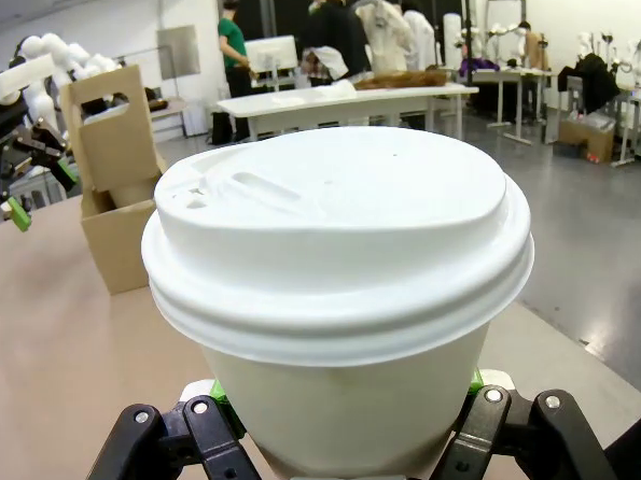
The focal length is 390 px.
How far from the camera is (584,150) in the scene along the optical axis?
3296 millimetres

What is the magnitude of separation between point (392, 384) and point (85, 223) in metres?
0.362

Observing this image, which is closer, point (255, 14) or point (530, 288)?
point (530, 288)

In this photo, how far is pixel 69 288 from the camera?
395 millimetres

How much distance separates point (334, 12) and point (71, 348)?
9.196 ft

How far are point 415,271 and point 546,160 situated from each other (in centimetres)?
389.1

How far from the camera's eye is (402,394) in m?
0.072

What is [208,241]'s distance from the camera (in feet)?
0.208

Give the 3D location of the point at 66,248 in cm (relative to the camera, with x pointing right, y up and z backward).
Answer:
(-37.8, -1.1, -49.9)

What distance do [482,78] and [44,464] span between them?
3736 millimetres

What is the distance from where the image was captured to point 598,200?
2385mm

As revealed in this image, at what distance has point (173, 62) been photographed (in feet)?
16.236

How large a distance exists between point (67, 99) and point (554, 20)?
6.539 metres

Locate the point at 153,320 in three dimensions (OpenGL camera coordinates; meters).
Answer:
(-0.154, -0.074, -0.334)

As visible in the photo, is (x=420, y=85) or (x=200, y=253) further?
(x=420, y=85)

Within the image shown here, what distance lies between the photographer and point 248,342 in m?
0.062

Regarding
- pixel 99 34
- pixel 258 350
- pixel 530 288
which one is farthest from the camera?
pixel 99 34

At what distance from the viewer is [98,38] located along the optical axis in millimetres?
4383

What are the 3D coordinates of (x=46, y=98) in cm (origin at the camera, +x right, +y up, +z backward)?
(-138.1, 71.6, -154.3)

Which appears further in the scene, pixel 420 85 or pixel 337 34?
pixel 337 34

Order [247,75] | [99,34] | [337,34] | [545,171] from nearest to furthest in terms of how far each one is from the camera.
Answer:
[337,34] < [545,171] < [247,75] < [99,34]

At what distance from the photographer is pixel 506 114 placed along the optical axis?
4405 millimetres

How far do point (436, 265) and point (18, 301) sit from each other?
19.97 inches
